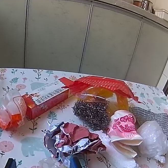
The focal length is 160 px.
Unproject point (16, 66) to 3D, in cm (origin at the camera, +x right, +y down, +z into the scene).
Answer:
(-46.1, -14.0, 103.3)

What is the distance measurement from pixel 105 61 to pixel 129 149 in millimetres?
1004

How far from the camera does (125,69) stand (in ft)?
4.101

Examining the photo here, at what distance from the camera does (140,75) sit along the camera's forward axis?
130.7 cm

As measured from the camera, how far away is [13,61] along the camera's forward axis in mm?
1009

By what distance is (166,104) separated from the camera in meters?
0.445

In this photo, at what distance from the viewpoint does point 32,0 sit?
0.845m

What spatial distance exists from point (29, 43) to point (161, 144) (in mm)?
961

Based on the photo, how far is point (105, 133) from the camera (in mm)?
251

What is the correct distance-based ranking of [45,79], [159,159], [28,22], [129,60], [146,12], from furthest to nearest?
[129,60], [146,12], [28,22], [45,79], [159,159]

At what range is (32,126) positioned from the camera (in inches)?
9.51

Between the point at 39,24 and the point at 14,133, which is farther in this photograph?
the point at 39,24

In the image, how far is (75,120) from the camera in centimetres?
28.2

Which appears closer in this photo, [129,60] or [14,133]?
[14,133]

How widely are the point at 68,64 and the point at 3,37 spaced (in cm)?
48.5

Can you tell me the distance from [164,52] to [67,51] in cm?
83.8

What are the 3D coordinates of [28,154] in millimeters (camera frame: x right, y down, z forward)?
(-76, 97, 193)

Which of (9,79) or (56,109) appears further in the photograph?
(9,79)

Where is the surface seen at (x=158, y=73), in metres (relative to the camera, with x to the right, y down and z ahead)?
(0.682, -0.133, 1.333)

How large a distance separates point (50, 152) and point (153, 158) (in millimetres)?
192

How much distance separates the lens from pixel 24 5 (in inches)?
33.37

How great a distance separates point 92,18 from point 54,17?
24.6 centimetres

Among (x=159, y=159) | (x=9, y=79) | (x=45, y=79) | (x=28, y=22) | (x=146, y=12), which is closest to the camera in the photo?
(x=159, y=159)
